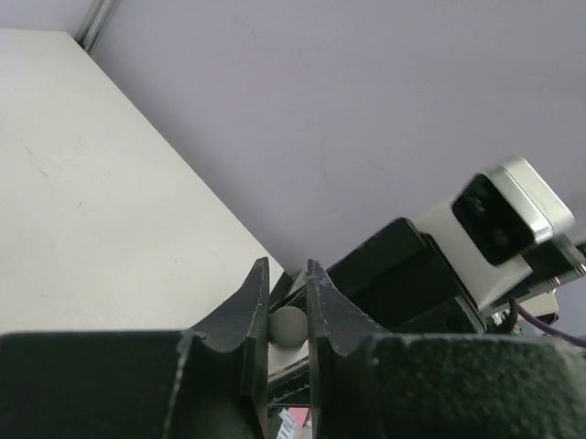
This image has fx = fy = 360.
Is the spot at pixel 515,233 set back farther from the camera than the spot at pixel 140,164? nope
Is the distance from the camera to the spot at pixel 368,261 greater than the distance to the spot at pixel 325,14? nope
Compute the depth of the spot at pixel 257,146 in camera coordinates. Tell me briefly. Around 795 mm.
